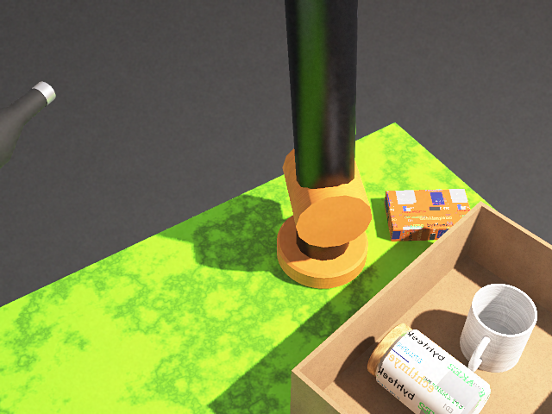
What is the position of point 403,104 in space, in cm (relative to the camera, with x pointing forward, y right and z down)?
(258.6, 43.9, -35.3)

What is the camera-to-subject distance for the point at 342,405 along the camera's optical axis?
3.319ft

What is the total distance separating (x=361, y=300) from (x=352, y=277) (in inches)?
1.53

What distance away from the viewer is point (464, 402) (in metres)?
0.921

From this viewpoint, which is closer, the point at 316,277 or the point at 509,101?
the point at 316,277

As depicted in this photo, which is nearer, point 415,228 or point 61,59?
point 415,228

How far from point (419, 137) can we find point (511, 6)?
0.903 meters

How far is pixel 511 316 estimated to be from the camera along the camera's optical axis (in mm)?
1067

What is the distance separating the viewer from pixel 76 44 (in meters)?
2.821

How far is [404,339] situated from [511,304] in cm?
18.3

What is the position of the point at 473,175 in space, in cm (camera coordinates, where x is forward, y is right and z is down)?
(235.5, 62.0, -9.9)

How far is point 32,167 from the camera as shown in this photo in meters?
2.377

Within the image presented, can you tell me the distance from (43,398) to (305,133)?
0.507m

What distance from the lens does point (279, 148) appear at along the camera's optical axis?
2.437 m

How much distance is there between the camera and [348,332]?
97.4cm

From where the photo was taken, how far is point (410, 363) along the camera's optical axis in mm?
959

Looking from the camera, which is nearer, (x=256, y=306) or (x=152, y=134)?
(x=256, y=306)

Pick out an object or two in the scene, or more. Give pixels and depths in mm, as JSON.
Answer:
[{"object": "jar", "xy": [425, 374], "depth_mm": 948}, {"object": "mug", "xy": [502, 318], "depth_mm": 1083}]
